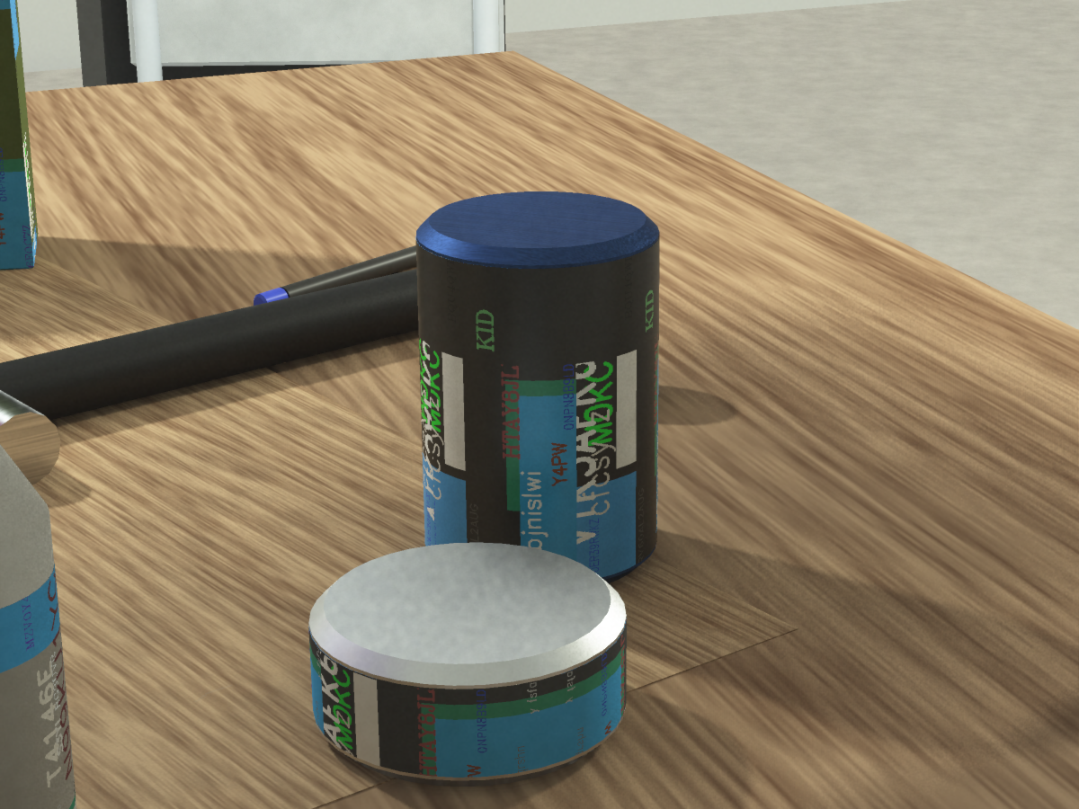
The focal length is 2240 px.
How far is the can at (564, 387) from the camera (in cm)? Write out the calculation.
Actual size ≈ 7.2 cm
Edges: (419, 386), (657, 388)
Apparent size = √((657 - 419)² + (388 - 386)²) = 238 px
Distance from the camera = focal length · actual size / apparent size = 2240 · 7.2 / 238 = 67.8 cm
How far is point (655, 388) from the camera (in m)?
0.69
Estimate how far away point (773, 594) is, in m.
0.68
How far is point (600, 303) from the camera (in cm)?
65.4
